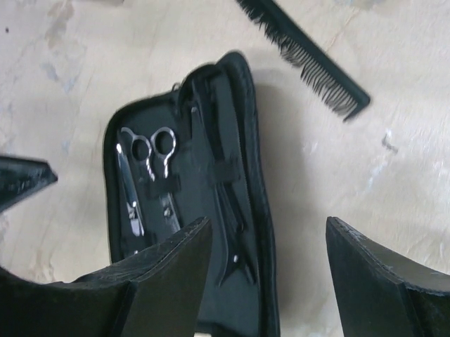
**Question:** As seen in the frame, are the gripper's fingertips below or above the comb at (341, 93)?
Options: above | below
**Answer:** below

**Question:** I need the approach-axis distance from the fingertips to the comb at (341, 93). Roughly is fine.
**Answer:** 4 inches.

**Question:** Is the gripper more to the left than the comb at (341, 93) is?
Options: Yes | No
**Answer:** Yes

